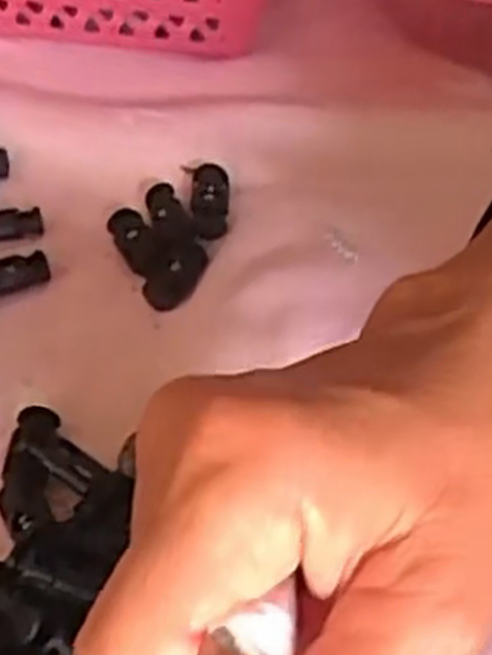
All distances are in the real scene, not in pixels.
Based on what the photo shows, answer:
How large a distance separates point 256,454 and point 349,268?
8.21 inches

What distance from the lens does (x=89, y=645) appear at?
7.30 inches

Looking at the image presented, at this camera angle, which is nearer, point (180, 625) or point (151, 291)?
point (180, 625)

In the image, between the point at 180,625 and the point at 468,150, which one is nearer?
the point at 180,625

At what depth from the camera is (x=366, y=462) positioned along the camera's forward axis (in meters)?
0.196

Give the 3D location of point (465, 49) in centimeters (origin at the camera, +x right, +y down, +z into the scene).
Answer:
(8.9, -11.1, 45.7)

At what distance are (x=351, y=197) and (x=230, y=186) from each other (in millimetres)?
45

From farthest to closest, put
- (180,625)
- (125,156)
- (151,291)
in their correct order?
1. (125,156)
2. (151,291)
3. (180,625)

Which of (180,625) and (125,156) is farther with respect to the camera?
(125,156)

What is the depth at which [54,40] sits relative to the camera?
48.0 cm

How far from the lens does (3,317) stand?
37.6 cm

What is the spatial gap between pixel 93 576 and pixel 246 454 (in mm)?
111

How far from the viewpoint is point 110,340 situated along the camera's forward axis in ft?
1.200

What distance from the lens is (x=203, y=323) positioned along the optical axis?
14.41 inches

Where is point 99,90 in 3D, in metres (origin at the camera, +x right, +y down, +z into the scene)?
(-0.059, -0.094, 0.461)

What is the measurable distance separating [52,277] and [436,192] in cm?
14.5

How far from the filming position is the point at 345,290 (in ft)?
1.261

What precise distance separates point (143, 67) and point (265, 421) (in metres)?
0.312

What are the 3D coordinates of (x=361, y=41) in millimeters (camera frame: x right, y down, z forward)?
(50, -119, 482)

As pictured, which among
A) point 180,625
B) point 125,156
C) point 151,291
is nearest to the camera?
point 180,625

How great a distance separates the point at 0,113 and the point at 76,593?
8.85 inches

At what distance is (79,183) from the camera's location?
1.383 feet

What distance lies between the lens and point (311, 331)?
373 mm
